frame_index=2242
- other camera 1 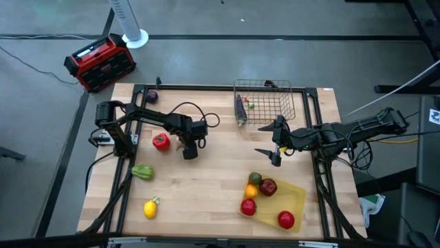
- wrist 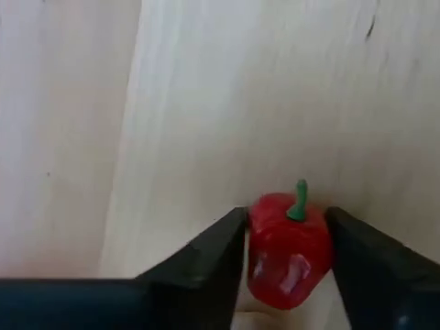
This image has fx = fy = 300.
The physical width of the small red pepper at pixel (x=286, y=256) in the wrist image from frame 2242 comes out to 25 millimetres.
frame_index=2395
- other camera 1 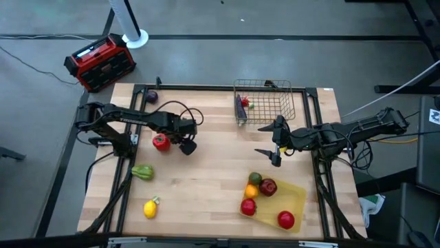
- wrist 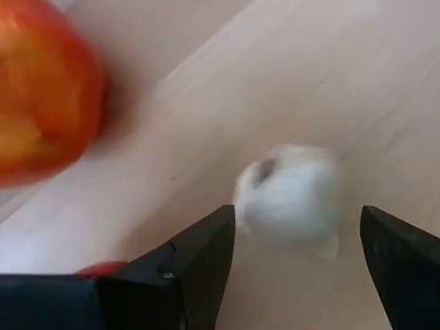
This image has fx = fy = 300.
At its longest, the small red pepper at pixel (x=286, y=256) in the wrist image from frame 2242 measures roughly 37 millimetres.
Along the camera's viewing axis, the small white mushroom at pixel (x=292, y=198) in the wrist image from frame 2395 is 143 millimetres out.
